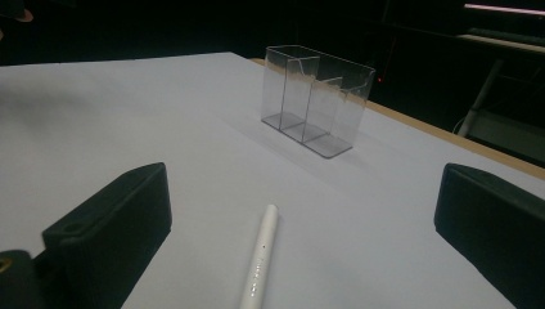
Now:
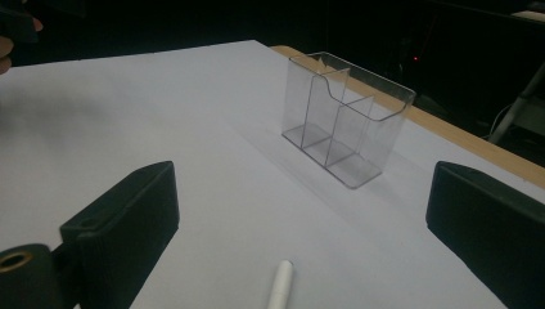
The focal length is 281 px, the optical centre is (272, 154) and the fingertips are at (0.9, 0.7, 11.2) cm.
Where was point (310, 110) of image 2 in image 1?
[285, 102]
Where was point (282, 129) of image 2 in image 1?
[261, 116]
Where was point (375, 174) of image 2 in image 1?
[347, 148]
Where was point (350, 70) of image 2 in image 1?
[319, 58]
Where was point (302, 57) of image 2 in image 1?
[278, 47]
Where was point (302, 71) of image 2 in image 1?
[278, 58]
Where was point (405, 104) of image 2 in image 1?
[367, 81]
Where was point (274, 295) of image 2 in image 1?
[263, 229]
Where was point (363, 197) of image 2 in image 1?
[337, 165]
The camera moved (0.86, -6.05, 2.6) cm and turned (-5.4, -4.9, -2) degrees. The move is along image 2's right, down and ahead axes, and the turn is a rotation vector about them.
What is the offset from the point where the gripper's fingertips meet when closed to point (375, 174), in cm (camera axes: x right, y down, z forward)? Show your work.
In image 1: (347, 148)
Lens distortion: small
With the camera's turn undone = (347, 148) rotated by (5.4, 4.9, 2) degrees = (375, 124)
Parallax in y = 124 − 174 = -50 px
Pixels from centre = 124 − 154 = -30 px
Depth = (focal length × move down − pixels from centre × move ahead) ÷ parallax = (281 × (-6.05) − (-30) × 2.6) ÷ (-50) = (-1700.05 − (-78)) ÷ (-50) = -1622.05 ÷ (-50) = 32.4 cm
Right of the camera ≈ 12.1 cm
Down from the camera ≈ 2.3 cm
Offset = (right, down, depth) − fingertips = (12.1, 2.3, 32.4) − (0.9, 0.7, 11.2) = (11.2, 1.6, 21.2) cm
Is that point where the fingertips would close? no
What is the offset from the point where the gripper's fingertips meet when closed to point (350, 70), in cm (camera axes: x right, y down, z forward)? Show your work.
In image 1: (319, 58)
Lens distortion: small
With the camera's turn undone = (319, 58) rotated by (5.4, 4.9, 2) degrees = (350, 27)
Parallax in y = 27 − 70 = -43 px
Pixels from centre = 27 − 154 = -127 px
Depth = (focal length × move down − pixels from centre × move ahead) ÷ parallax = (281 × (-6.05) − (-127) × 2.6) ÷ (-43) = (-1700.05 − (-330.2)) ÷ (-43) = -1369.85 ÷ (-43) = 31.9 cm
Right of the camera = (x − centre x) × depth ÷ focal length = (350 − 272) × 31.9 ÷ 281 = 8.9 cm
Down from the camera = (y − centre y) × depth ÷ focal length = (70 − 154) × 31.9 ÷ 281 = -9.5 cm
Offset = (right, down, depth) − fingertips = (8.9, -9.5, 31.9) − (0.9, 0.7, 11.2) = (8.0, -10.2, 20.7) cm
Is that point where the fingertips would close? no
